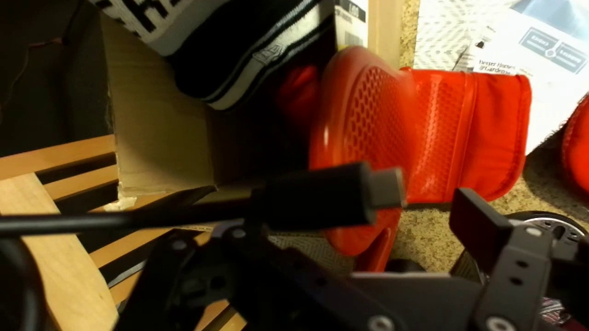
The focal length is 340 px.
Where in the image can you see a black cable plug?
[317,197]

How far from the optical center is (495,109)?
32.5 cm

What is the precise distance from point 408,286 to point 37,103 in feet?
7.634

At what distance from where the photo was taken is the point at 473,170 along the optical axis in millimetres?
344

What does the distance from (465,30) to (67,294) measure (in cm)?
63.9

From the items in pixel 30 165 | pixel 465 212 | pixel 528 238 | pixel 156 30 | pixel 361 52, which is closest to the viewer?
pixel 528 238

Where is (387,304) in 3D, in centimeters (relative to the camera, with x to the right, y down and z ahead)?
(2.3, 3.5, 8.6)

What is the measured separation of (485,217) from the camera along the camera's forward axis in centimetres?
13.0

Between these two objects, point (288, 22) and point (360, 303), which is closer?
point (360, 303)

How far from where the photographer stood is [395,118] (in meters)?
0.222

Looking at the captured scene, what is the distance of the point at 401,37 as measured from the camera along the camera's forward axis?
0.415 metres

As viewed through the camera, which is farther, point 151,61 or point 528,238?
point 151,61

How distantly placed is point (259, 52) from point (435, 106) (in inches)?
7.00

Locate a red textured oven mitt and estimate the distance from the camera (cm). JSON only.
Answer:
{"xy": [367, 110], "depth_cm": 17.7}

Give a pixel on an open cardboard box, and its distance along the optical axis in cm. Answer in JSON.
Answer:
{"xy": [160, 133], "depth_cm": 28.9}

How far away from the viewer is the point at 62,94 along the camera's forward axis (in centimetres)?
178.4

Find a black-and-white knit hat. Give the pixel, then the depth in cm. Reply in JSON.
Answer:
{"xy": [271, 50], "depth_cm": 29.6}

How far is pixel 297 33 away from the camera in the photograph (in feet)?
0.971

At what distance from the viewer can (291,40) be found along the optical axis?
0.979 feet

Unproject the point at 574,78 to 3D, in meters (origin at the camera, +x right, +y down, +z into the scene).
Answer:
(0.265, -0.084, 0.322)

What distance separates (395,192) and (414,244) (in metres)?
0.395
